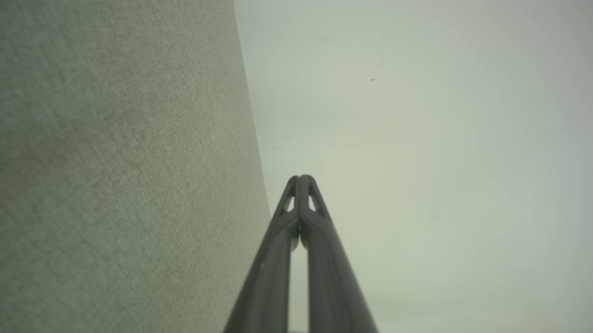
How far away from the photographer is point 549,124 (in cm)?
46.0
